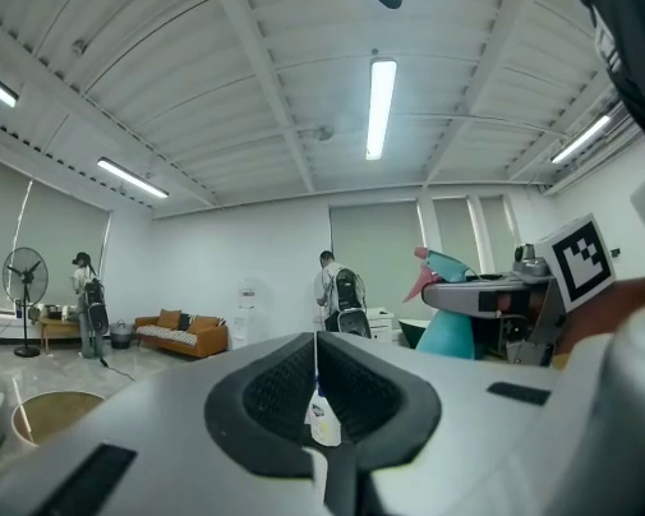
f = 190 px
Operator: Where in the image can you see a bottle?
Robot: column 451, row 332
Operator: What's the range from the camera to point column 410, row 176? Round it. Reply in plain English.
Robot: About 2.7 metres.
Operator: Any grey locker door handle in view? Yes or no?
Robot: No
